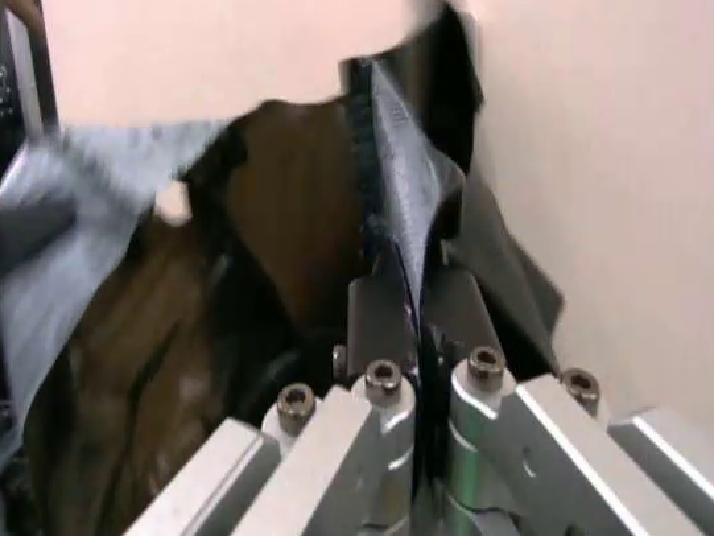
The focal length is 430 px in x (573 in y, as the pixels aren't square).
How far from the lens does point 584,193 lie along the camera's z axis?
1.173ft

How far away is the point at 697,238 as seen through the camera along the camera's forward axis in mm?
329

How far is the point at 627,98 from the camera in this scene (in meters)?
0.33

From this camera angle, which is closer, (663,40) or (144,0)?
(663,40)

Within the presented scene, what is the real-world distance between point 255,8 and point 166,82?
0.512ft

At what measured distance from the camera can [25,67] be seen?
3.942 feet

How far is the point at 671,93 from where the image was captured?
1.045 feet

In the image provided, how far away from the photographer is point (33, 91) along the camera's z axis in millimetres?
1212

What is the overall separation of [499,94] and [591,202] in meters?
0.10

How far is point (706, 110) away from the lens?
1.021 ft

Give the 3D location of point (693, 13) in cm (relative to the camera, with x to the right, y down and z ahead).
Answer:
(24.4, -13.8, 30.4)

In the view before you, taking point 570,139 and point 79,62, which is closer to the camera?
point 570,139

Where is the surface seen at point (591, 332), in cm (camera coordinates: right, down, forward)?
(20.7, 4.2, 37.6)

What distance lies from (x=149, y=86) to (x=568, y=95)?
1.622ft

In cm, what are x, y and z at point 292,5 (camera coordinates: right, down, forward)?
(-6.8, -20.5, 44.2)

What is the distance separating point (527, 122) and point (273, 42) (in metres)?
0.27

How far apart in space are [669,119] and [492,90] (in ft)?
0.44

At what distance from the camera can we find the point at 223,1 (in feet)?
1.57

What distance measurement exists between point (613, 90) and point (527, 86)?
0.07 metres

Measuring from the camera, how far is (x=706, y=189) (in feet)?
1.05

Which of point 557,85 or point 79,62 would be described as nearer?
point 557,85
